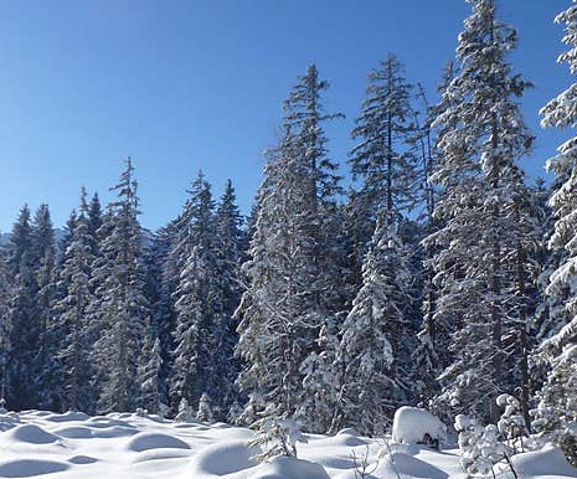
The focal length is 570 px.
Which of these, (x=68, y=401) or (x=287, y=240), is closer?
(x=287, y=240)

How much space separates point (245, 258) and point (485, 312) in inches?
867

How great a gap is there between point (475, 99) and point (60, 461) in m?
17.3

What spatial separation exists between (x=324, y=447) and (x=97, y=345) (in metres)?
26.3

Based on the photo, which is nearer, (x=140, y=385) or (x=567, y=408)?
(x=567, y=408)

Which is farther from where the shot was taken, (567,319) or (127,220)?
(127,220)

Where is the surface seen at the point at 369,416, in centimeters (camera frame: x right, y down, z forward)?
(282, 626, 1958)

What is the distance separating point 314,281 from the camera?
23.5m

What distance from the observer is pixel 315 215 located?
951 inches

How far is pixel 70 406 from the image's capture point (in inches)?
1528

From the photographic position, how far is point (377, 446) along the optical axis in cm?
1060

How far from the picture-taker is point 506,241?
745 inches

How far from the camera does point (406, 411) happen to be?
36.3 feet

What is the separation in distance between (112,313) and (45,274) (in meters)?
15.1

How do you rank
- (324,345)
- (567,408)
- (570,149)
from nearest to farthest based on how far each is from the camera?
(567,408), (570,149), (324,345)

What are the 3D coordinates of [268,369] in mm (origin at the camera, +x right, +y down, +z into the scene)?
(-835, 5344, 22756)

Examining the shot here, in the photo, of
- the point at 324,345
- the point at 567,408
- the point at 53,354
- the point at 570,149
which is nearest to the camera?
the point at 567,408

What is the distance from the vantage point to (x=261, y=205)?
24.6 m

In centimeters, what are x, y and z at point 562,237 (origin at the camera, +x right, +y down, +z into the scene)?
(618, 3, 1337)

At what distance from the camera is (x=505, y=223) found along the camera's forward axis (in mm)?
18610

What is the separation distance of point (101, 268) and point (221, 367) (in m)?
10.3

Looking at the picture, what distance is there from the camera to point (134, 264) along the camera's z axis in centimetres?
3444

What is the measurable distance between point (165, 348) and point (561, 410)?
109ft
